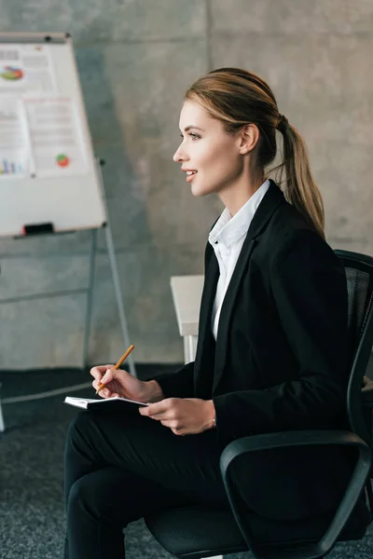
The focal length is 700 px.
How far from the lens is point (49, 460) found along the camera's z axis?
9.14ft

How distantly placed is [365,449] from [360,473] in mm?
54

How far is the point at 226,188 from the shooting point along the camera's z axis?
1.47 metres

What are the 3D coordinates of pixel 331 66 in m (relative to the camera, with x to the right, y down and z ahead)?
(0.78, -1.14, 3.72)

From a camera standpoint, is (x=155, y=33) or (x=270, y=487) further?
(x=155, y=33)

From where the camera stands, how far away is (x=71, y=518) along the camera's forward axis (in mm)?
1237

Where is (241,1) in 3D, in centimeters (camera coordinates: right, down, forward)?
(29, -146, 366)

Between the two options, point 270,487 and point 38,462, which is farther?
point 38,462

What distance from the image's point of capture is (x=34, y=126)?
324 cm

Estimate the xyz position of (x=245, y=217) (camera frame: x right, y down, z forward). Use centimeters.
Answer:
(12, -13, 143)

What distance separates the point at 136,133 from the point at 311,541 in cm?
288

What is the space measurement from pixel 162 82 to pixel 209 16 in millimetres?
420

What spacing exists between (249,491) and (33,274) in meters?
2.84

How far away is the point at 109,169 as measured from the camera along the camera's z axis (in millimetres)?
3797

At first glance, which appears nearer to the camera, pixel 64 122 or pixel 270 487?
pixel 270 487

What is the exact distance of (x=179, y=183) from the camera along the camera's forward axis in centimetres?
383

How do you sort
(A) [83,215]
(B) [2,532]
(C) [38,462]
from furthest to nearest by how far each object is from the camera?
(A) [83,215], (C) [38,462], (B) [2,532]

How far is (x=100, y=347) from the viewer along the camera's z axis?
12.8 feet

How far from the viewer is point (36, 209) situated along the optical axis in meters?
3.19

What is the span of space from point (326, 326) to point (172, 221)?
271cm

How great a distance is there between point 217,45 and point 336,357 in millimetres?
2845

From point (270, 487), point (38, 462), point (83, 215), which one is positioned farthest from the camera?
point (83, 215)

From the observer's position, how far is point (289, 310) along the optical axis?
1219 millimetres
